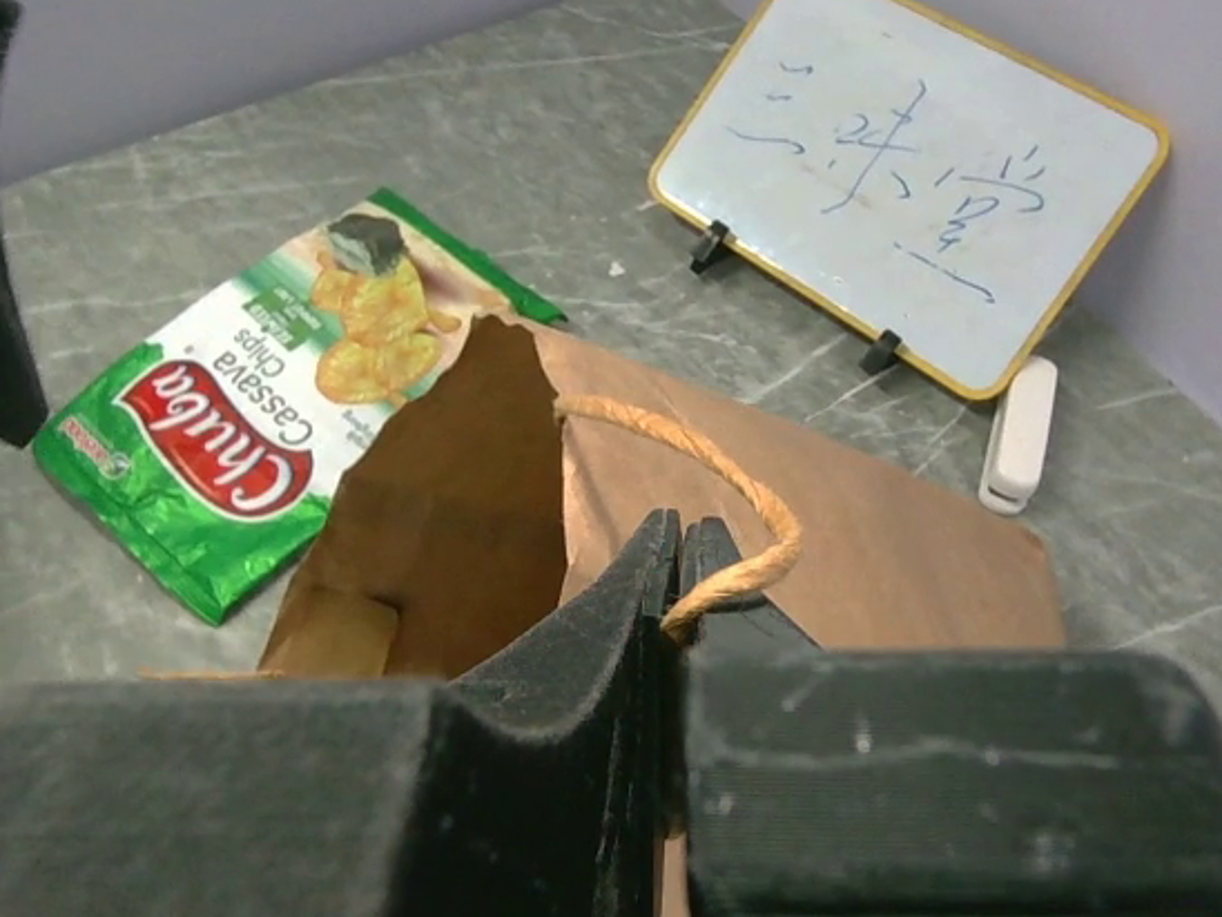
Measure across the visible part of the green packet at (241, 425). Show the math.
True size ~ 27.0 cm
Edge pixels: (118, 536), (452, 237)
Size in the image = sqrt((452 - 118)**2 + (536 - 237)**2) = 448 px
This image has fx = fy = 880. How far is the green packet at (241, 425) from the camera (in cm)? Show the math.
Depth = focal length * true size / size in the image = 880 * 27.0 / 448 = 53.0 cm
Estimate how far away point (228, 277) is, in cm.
61.9
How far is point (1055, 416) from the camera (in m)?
0.591
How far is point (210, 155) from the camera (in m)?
0.688
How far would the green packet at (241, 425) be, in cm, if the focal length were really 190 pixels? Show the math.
Depth = focal length * true size / size in the image = 190 * 27.0 / 448 = 11.5 cm
